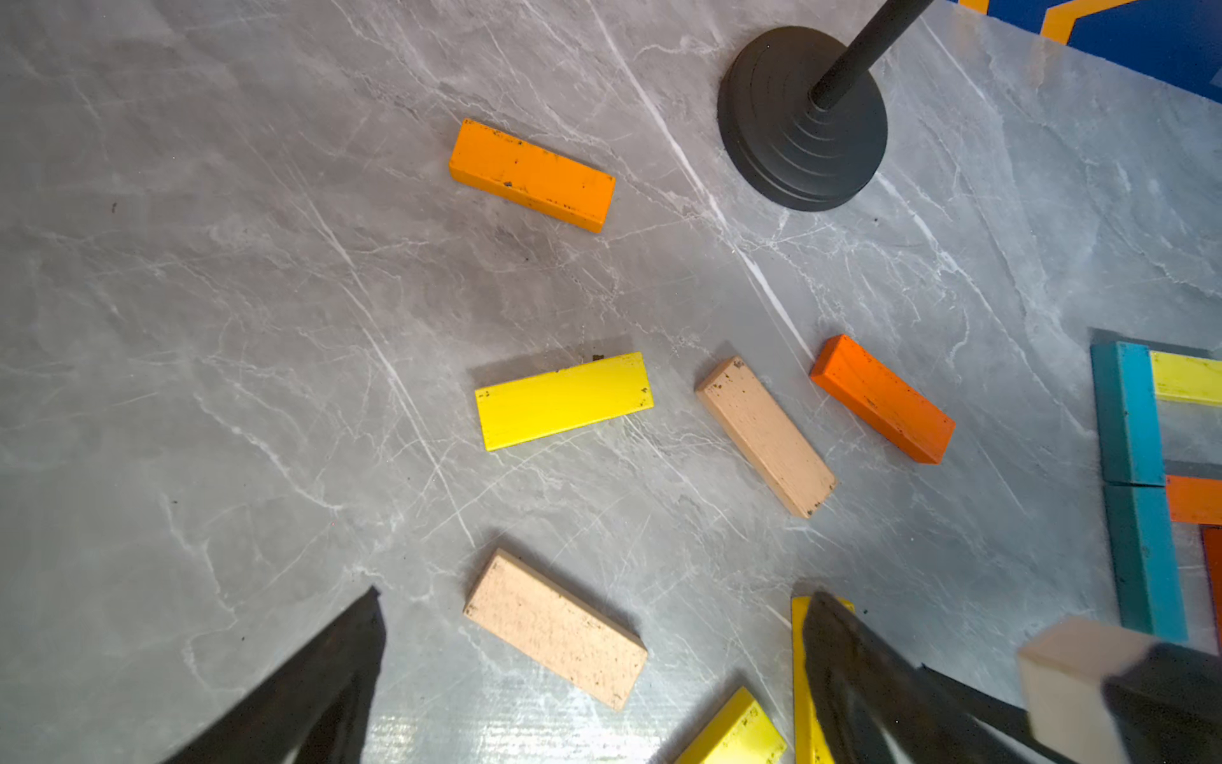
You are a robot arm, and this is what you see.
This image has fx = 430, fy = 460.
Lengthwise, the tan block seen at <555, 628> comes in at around 0.09 meters.
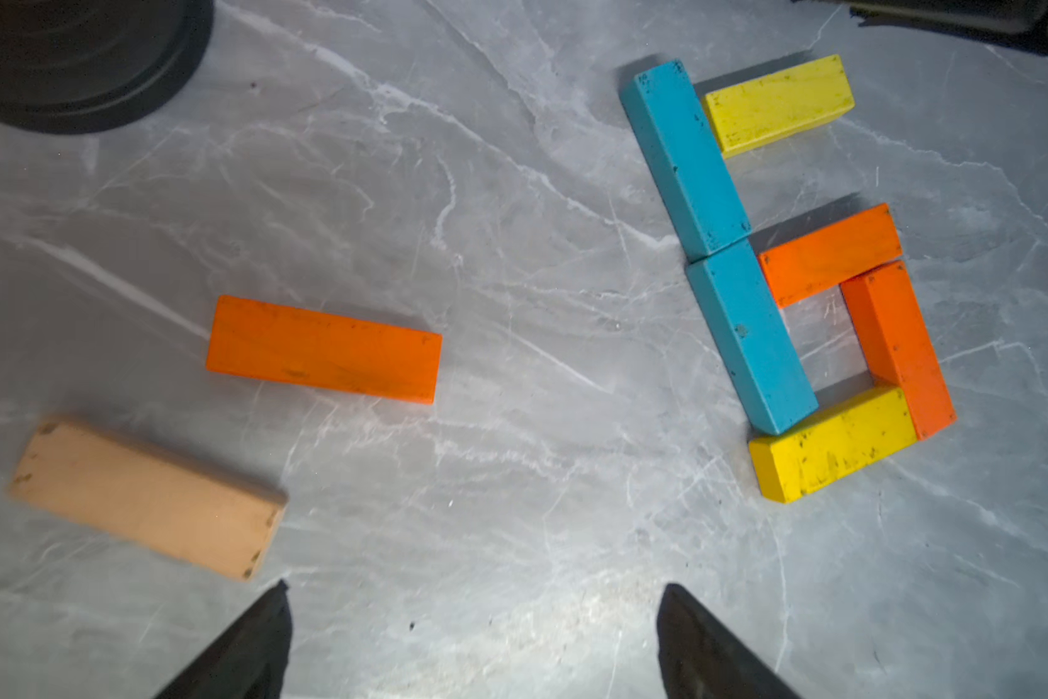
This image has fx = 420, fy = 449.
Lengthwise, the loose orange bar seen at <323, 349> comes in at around 0.09 meters.
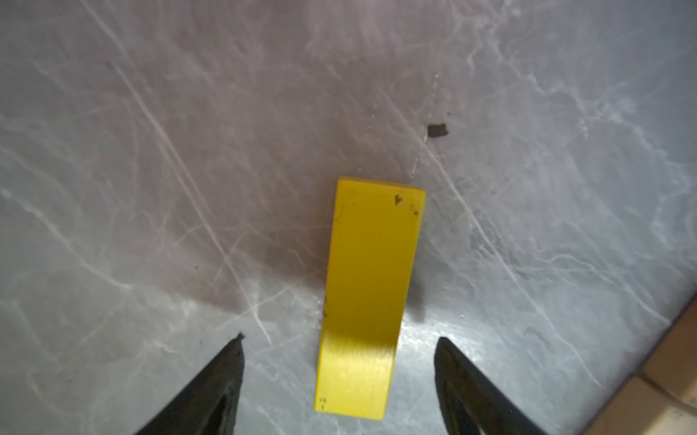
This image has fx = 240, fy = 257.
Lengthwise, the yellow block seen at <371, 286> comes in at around 0.09 meters.
